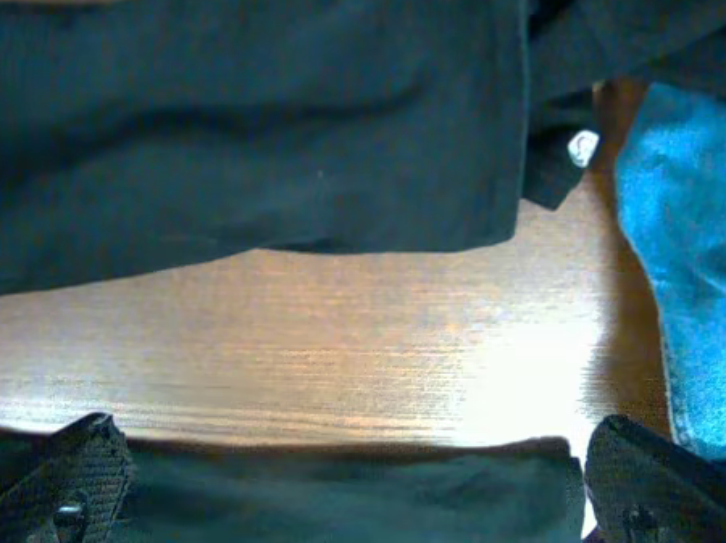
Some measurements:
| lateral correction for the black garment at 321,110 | left 0.6 in |
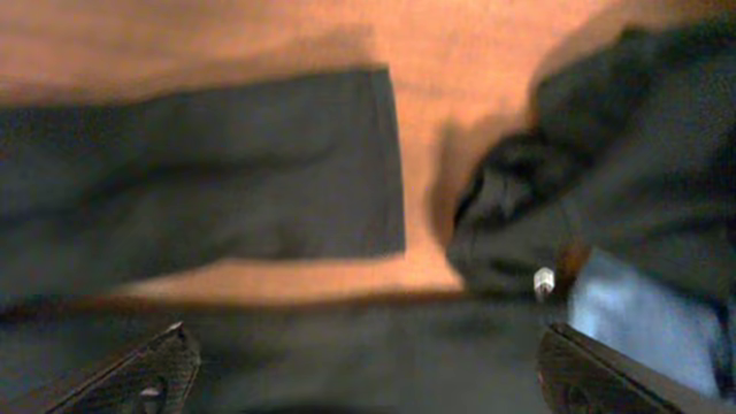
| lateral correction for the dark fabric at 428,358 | right 1.9 in |
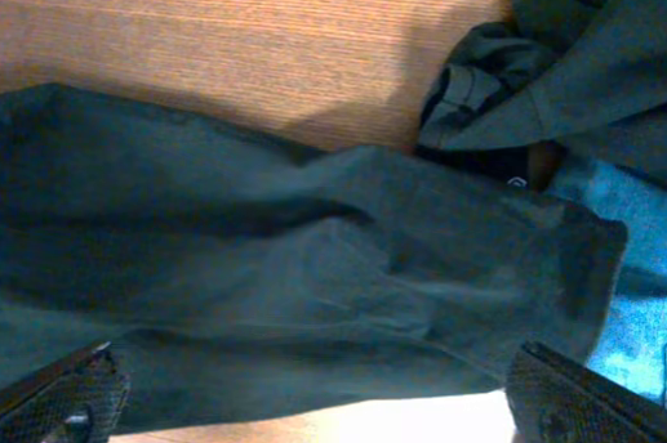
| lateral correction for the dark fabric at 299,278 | left 0.5 in |
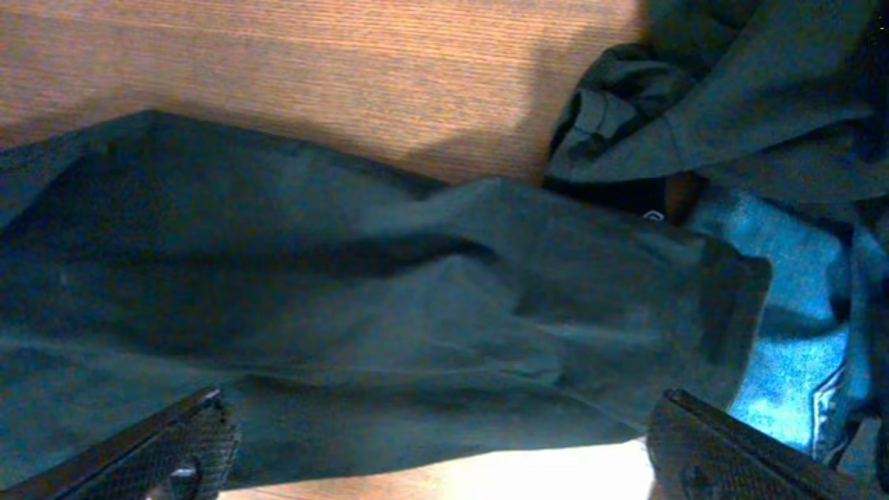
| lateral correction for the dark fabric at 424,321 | left 0.5 in |
